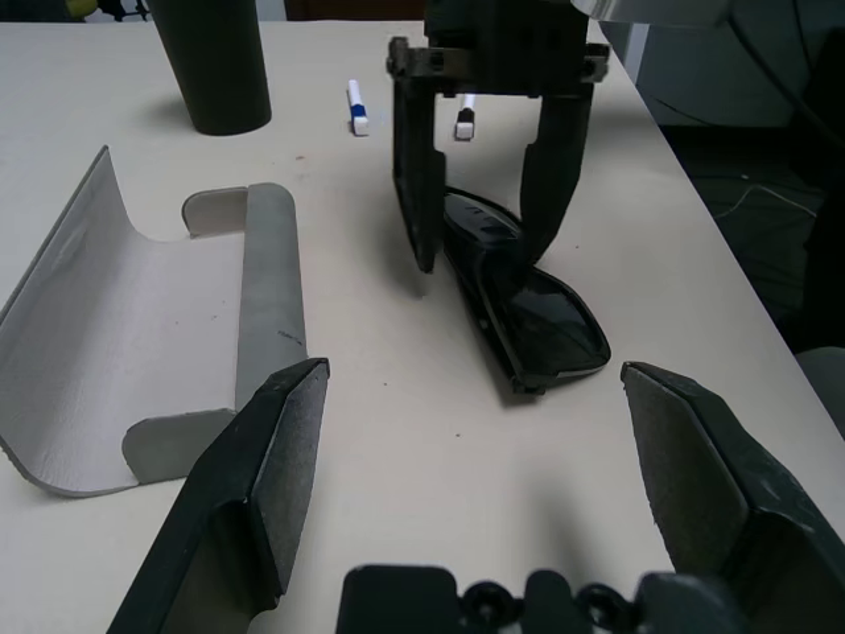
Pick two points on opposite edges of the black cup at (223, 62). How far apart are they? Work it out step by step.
Real span ≈ 6.1 cm
Endpoints: (173, 70), (262, 57)
Span in the image = √((262 - 173)² + (70 - 57)²) = 90 px
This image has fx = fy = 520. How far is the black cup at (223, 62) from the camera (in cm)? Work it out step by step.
Depth = focal length × real span / span in the image = 520 × 6.1 / 90 = 35.2 cm
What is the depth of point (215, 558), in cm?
7.2
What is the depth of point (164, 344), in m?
0.212
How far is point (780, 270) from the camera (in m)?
1.431
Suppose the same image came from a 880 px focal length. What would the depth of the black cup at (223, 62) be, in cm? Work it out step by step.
Depth = focal length × real span / span in the image = 880 × 6.1 / 90 = 59.6 cm
